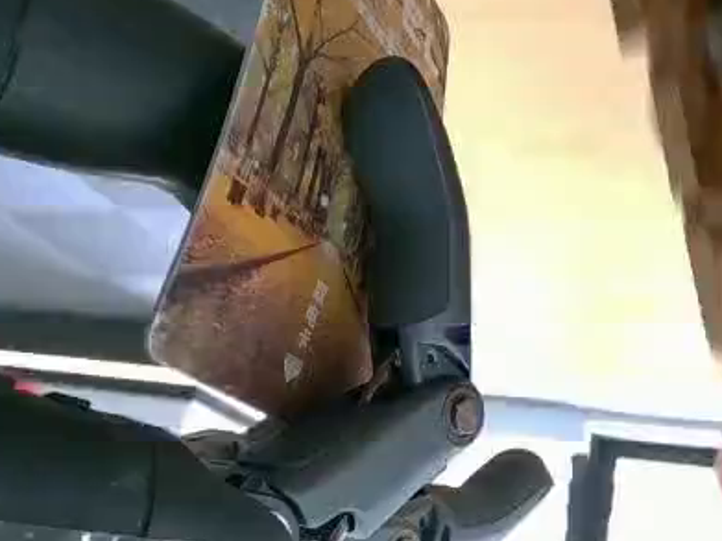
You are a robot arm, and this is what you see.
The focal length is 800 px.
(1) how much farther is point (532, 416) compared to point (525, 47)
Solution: Point (532, 416) sits deeper in the scene than point (525, 47), by 3119mm.
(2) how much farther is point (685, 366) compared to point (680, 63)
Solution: Point (685, 366) sits deeper in the scene than point (680, 63), by 425mm.
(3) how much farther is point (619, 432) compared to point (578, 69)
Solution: Point (619, 432) sits deeper in the scene than point (578, 69), by 3062mm.
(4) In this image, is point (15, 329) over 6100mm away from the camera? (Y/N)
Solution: N
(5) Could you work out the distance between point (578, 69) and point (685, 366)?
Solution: The direct distance between point (578, 69) and point (685, 366) works out to 331mm.
